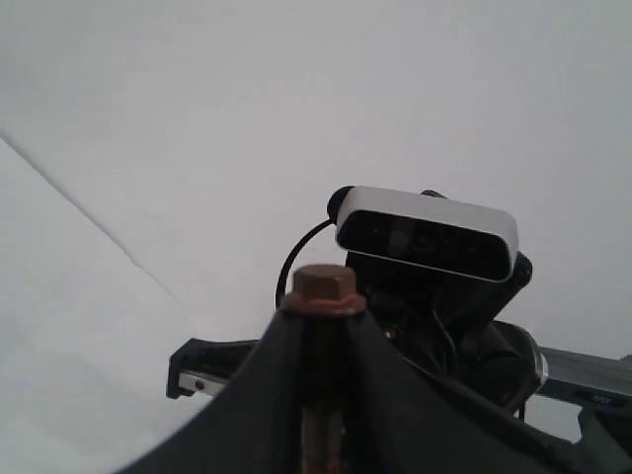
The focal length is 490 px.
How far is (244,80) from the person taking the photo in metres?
0.64

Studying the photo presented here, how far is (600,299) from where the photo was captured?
70.9 cm

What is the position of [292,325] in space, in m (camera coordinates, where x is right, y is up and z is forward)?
(-0.005, -0.024, 0.105)

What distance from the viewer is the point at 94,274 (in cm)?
62.1

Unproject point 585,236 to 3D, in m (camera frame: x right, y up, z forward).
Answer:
(0.374, -0.029, 0.686)

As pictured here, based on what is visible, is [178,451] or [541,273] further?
[541,273]

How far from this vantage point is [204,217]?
0.69 meters

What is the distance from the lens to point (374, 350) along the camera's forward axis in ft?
0.31

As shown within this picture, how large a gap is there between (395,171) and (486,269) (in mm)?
496

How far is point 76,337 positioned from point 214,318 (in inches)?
9.25

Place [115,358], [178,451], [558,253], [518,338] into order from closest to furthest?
1. [178,451]
2. [518,338]
3. [115,358]
4. [558,253]

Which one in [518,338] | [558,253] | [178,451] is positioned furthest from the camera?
[558,253]

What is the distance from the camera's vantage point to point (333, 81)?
0.64 meters

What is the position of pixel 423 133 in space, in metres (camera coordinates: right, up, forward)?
(0.142, 0.110, 0.652)

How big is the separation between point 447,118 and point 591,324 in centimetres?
37.4

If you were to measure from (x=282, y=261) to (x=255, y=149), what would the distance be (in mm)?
165

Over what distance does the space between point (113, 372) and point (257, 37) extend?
0.43 metres

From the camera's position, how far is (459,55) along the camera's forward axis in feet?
2.05

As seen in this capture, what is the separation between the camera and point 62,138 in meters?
0.66

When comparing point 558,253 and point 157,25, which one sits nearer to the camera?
point 157,25

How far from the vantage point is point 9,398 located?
16.32 inches

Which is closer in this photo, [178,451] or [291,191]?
[178,451]

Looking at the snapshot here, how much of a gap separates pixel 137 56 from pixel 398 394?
2.128 feet
